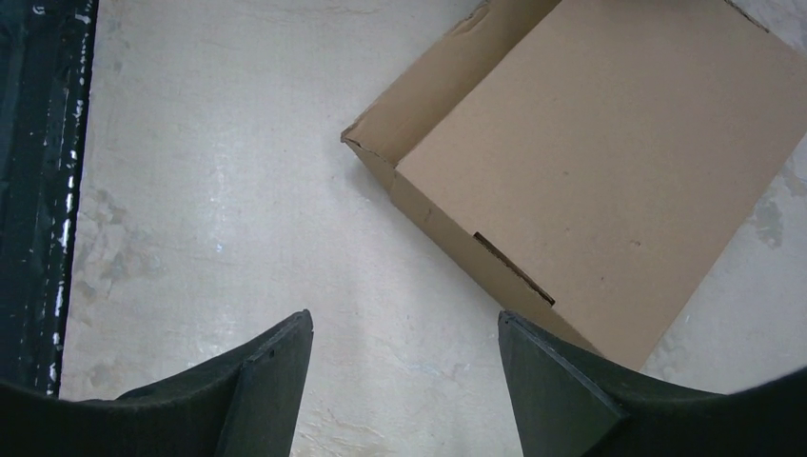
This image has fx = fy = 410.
claw tip to the cardboard seen at column 580, row 137 distance ... 18 centimetres
